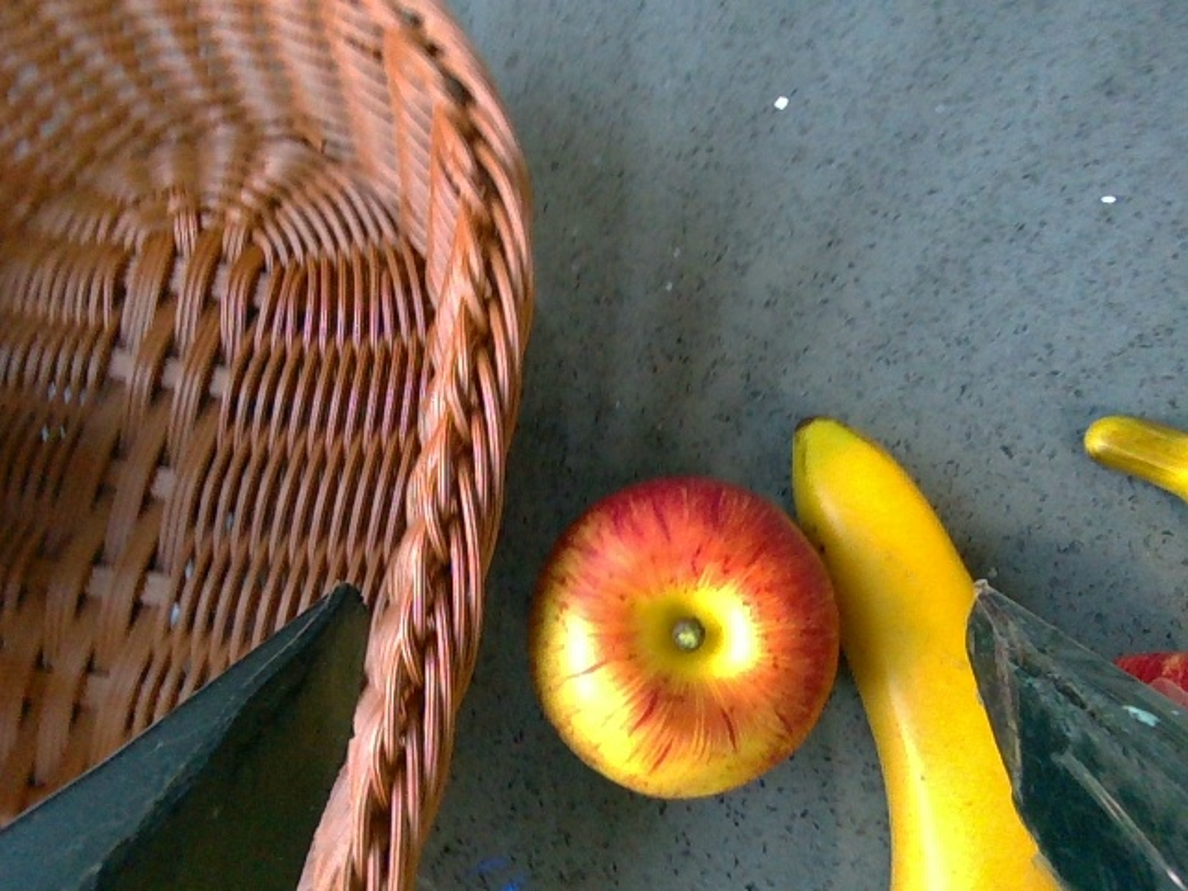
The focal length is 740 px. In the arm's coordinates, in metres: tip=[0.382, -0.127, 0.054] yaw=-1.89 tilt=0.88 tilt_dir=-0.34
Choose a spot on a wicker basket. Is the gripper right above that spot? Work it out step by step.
Wicker basket: pixel (266, 251)
Where the gripper would land: (623, 654)
Offset right in the image ~ -0.110 m
Offset up in the image ~ 0.125 m
Image right, in the arm's axes = (cos(yaw), sin(yaw)) = (cos(-1.89), sin(-1.89)) = (-0.314, -0.949)
Image up, in the arm's axes = (-sin(yaw), cos(yaw)) = (0.949, -0.314)
Move = offset right * image right + offset up * image up = -0.110 * (-0.314, -0.949) + 0.125 * (0.949, -0.314) = (0.153, 0.065) m
New position = tip + move = (0.382, -0.127) + (0.153, 0.065) = (0.535, -0.062) m
Distance to move = sqrt(0.153**2 + 0.065**2) = 0.166 m
Lined up (within 0.02 m)? 0.166 >= 0.02, so no
